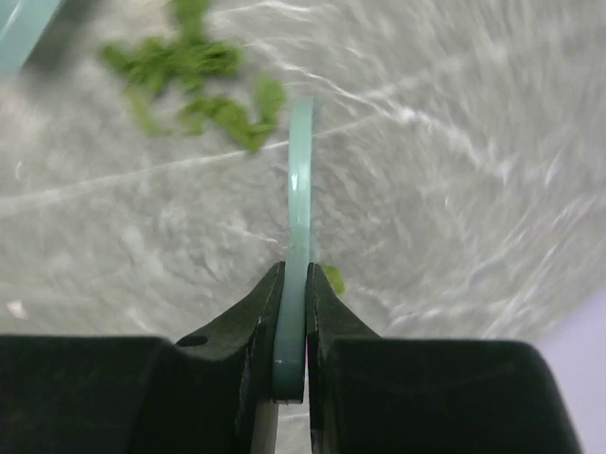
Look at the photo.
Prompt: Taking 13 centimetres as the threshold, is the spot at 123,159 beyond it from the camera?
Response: Yes

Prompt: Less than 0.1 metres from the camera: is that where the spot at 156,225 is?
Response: No

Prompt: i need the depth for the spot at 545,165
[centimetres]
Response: 42.1 centimetres

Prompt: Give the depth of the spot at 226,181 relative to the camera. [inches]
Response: 12.2 inches

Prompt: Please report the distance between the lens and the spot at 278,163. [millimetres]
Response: 322 millimetres

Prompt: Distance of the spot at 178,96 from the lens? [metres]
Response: 0.283 metres

